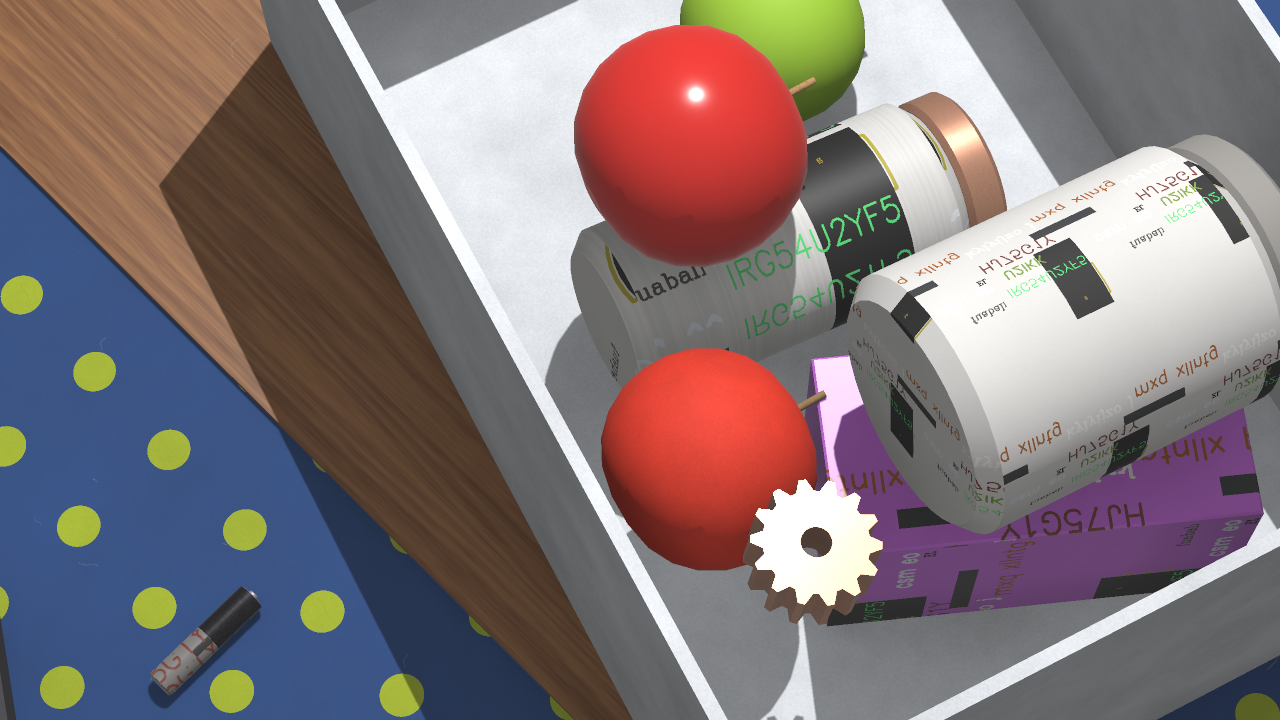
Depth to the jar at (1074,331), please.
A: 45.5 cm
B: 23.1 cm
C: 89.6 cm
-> C
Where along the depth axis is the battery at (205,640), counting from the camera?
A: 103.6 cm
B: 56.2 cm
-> A
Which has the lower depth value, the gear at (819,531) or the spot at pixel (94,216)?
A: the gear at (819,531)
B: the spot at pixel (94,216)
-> A
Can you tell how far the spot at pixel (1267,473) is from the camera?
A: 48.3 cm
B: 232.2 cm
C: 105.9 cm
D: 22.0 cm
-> C
